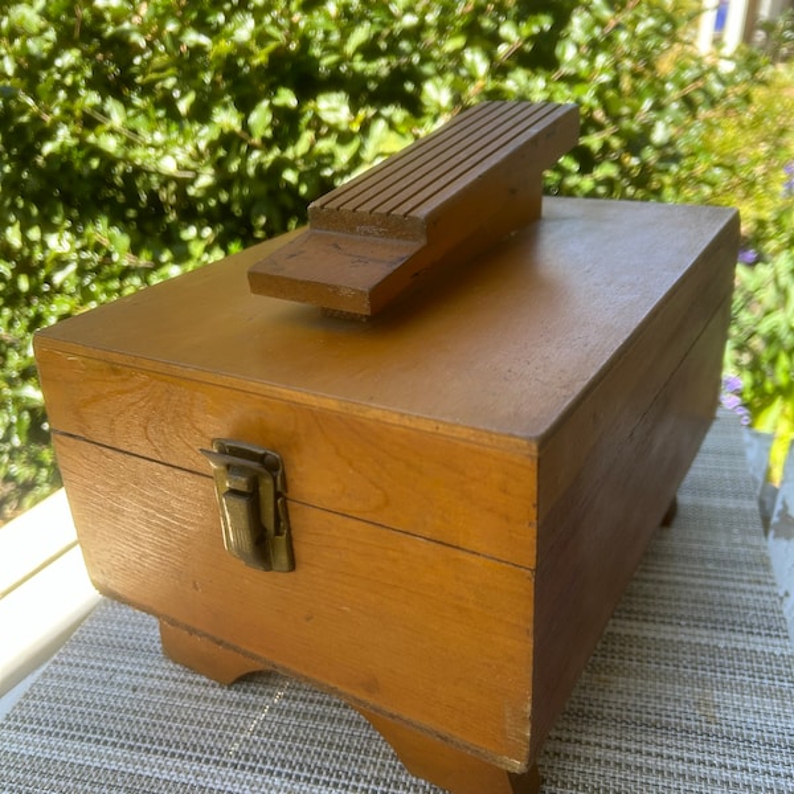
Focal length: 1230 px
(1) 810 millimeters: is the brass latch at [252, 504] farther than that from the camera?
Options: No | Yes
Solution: No
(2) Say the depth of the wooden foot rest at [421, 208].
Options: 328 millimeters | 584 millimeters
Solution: 584 millimeters
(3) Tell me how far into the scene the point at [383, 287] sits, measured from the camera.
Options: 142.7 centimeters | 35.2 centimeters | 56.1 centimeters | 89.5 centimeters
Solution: 56.1 centimeters
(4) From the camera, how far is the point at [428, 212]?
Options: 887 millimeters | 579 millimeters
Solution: 579 millimeters
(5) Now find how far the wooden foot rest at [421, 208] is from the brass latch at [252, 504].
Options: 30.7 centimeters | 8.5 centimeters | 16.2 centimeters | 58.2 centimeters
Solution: 16.2 centimeters
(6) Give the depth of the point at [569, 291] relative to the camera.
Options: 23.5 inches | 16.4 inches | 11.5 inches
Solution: 23.5 inches
